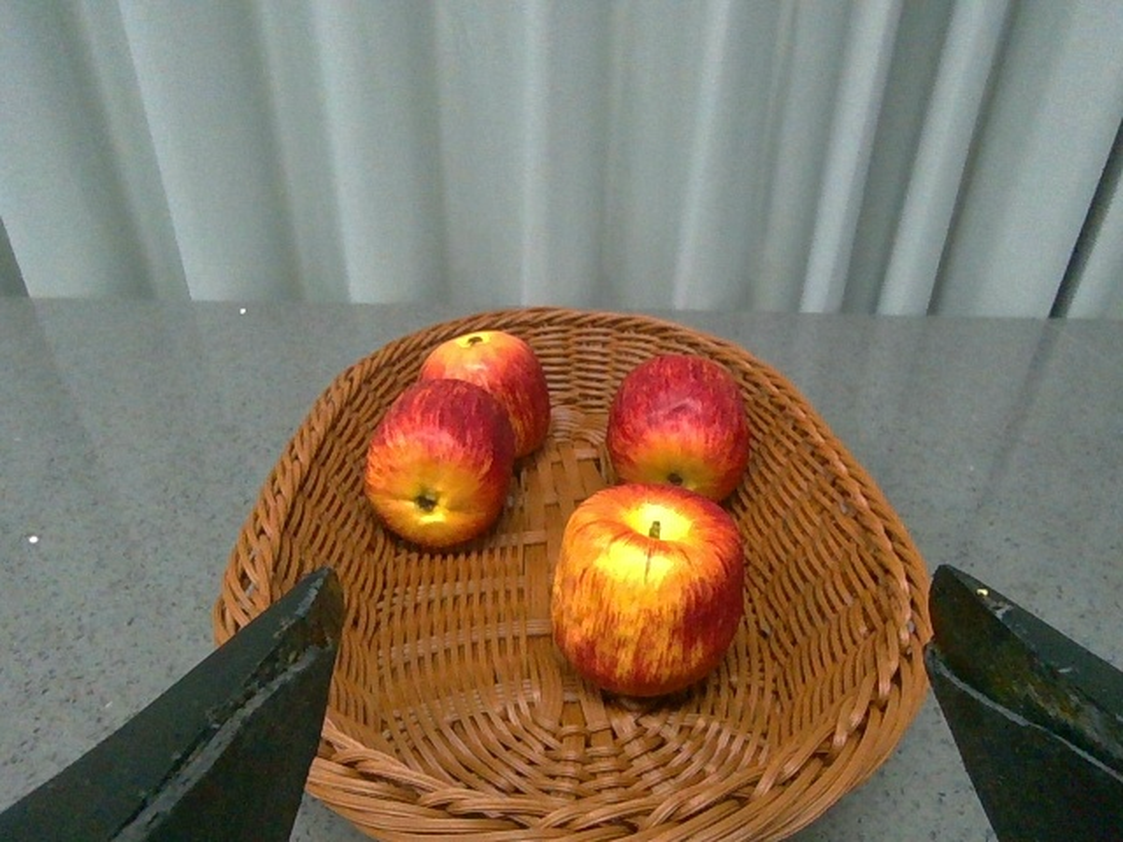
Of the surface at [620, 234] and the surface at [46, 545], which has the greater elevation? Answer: the surface at [620, 234]
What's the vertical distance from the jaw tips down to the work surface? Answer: 6.1 inches
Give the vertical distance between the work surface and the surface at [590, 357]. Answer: 1.8 inches
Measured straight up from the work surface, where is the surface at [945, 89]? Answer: 7.4 inches
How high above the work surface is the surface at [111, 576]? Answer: 0.0 inches
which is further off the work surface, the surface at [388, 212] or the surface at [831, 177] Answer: the surface at [831, 177]
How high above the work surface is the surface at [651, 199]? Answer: 3.7 inches
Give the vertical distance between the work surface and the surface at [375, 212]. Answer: 3.2 inches
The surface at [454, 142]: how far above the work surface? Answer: 5.4 inches
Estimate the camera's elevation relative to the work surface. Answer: 8.8 inches
